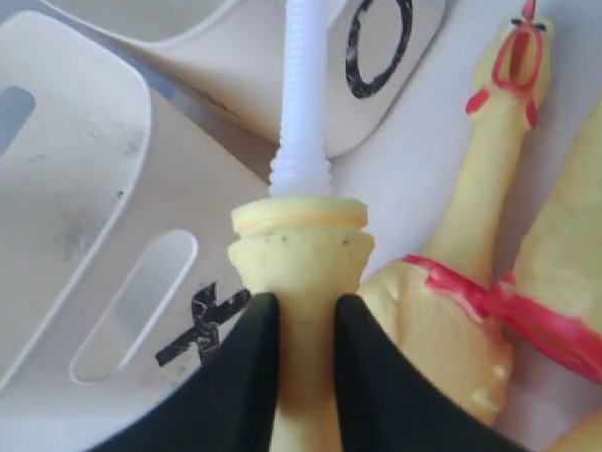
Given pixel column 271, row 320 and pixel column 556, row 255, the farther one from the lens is pixel column 556, row 255.
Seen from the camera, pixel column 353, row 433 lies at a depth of 8.9 centimetres.
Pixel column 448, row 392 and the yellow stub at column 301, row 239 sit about 13.2 centimetres from each other.
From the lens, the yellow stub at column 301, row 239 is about 10.7 centimetres away.
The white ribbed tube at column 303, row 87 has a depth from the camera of 11.6 centimetres.
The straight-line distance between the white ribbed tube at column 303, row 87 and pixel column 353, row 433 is 7.4 centimetres.
